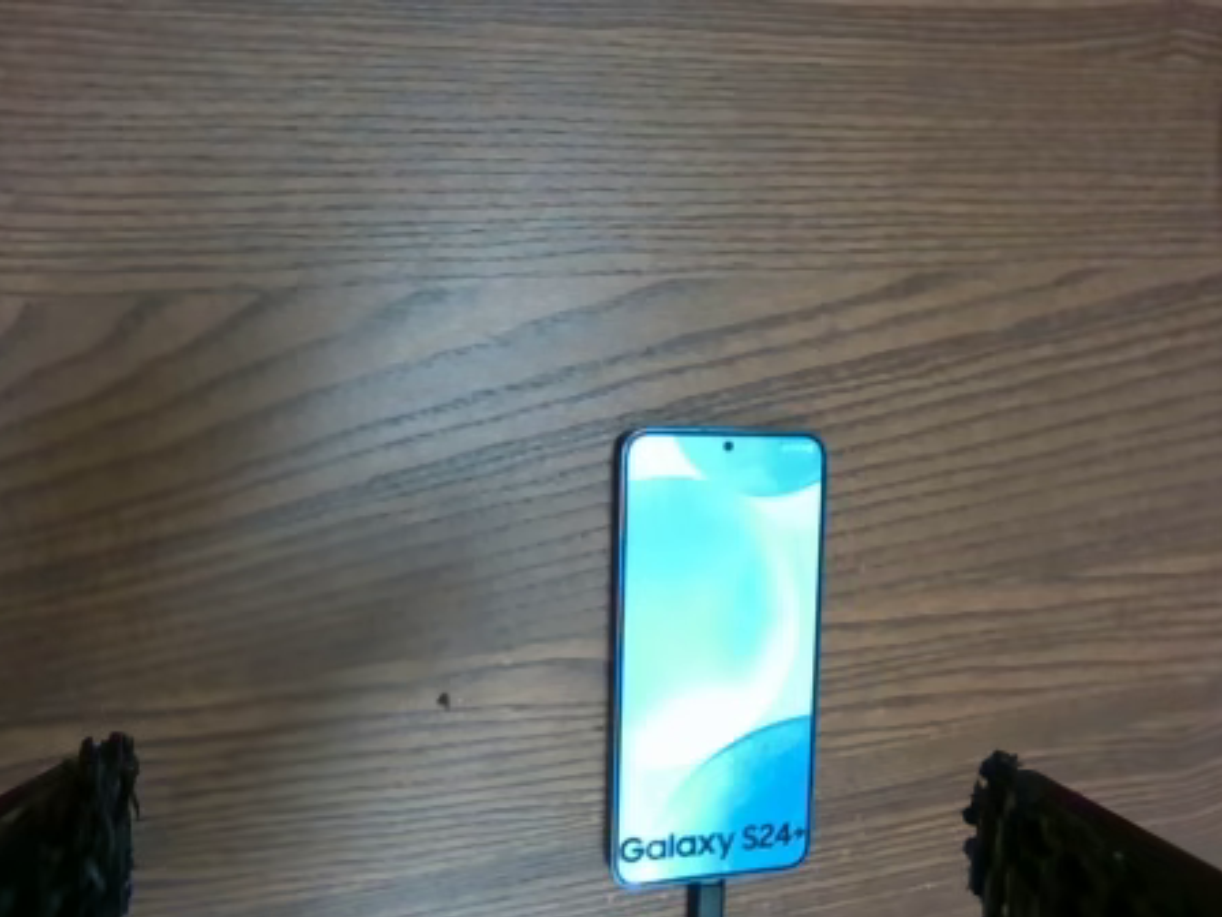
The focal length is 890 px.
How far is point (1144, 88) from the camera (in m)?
0.34
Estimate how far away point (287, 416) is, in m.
0.27
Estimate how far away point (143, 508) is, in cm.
26.4
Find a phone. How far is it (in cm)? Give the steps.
Location: (718, 536)
Endpoints: (708, 877), (724, 430)
Apparent span = sqrt((724 - 708)^2 + (877 - 430)^2) = 447 px
Actual span: about 15.7 cm
Depth = focal length * actual span / apparent span = 890 * 15.7 / 447 = 31.3 cm
